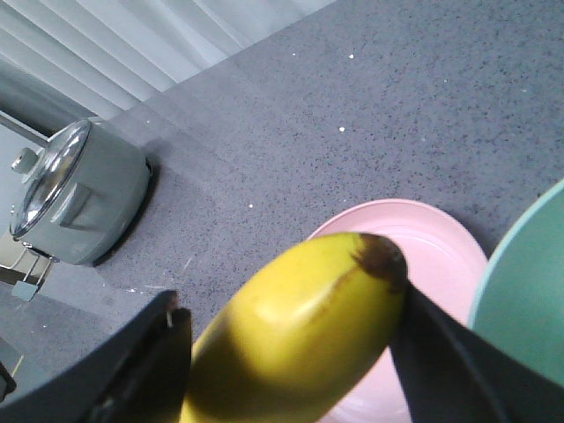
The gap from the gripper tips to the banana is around 2.3 cm.
